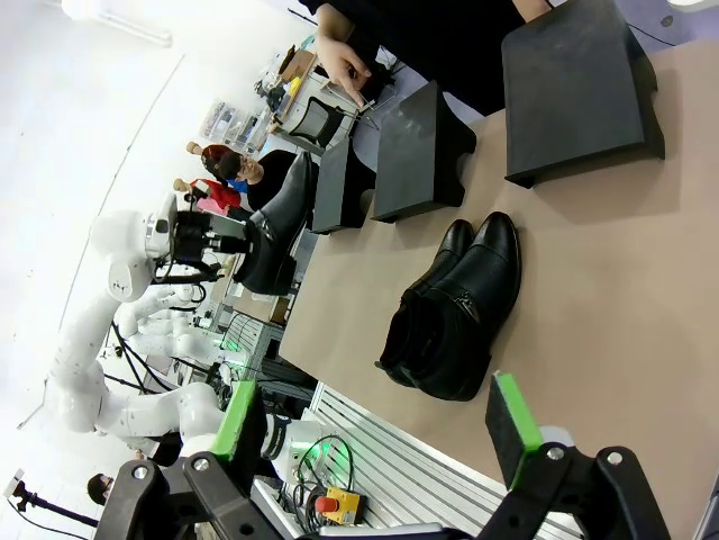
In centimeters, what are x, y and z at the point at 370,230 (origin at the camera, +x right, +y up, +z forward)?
(2.4, 12.1, 102.0)

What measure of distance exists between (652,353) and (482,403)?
239 millimetres

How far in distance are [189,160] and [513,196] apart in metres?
5.51

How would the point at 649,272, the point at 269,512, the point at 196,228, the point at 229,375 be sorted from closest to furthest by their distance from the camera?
the point at 649,272 < the point at 196,228 < the point at 269,512 < the point at 229,375

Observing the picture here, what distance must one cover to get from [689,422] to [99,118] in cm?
600.1

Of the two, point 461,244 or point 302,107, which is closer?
point 461,244

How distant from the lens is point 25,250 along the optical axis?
3.79 m

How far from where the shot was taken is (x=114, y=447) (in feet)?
12.10

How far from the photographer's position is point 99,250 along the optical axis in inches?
25.24

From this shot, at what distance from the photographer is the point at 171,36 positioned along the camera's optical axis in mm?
4827

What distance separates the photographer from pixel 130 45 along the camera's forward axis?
4524mm

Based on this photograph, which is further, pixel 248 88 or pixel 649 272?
pixel 248 88

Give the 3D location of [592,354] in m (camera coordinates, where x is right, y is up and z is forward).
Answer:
(0.256, -0.085, 0.394)

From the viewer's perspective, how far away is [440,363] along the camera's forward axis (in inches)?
19.45

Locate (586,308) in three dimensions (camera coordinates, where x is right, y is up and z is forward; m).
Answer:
(0.263, -0.036, 0.422)

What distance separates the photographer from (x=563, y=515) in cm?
43.6

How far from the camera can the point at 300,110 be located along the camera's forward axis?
14.822 feet

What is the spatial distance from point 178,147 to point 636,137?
18.876 ft

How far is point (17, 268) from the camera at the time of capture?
12.174ft

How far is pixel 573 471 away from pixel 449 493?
26.01 inches

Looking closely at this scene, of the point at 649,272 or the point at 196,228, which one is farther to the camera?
the point at 196,228

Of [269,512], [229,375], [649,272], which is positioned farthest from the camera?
[229,375]

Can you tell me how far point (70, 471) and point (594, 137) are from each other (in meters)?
4.56
